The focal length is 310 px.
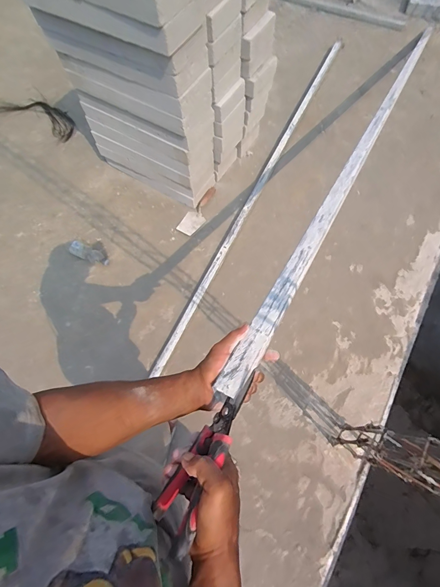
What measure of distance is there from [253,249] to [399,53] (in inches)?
70.94

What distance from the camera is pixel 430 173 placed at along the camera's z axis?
164.6cm

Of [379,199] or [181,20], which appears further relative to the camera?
[379,199]

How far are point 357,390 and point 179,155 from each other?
1.253m

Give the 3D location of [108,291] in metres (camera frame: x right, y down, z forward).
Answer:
(-0.546, -0.010, 1.497)

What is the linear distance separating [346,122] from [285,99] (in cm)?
50.5

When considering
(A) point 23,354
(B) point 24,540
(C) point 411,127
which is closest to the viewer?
(B) point 24,540

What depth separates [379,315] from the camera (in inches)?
54.30

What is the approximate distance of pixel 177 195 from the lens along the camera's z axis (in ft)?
5.362

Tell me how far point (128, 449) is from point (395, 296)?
1326 millimetres

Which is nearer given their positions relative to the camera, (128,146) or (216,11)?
(216,11)

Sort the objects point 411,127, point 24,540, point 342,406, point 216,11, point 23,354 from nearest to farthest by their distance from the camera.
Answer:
1. point 24,540
2. point 216,11
3. point 342,406
4. point 23,354
5. point 411,127

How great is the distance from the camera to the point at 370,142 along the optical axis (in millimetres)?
920

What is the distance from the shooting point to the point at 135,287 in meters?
1.493

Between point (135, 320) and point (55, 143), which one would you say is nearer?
point (135, 320)

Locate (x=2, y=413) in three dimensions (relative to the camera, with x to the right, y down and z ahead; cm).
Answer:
(-20.3, 11.2, 28.5)

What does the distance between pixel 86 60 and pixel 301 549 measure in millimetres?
1964

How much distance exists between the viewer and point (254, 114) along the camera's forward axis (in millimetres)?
1534

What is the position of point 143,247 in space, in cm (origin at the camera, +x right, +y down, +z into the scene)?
(-39.9, -23.8, 158.8)

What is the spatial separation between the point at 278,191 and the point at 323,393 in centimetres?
103.8

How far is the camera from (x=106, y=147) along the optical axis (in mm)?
1649

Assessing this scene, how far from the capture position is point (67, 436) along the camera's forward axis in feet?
1.128

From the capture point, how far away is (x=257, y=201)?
159.6 centimetres
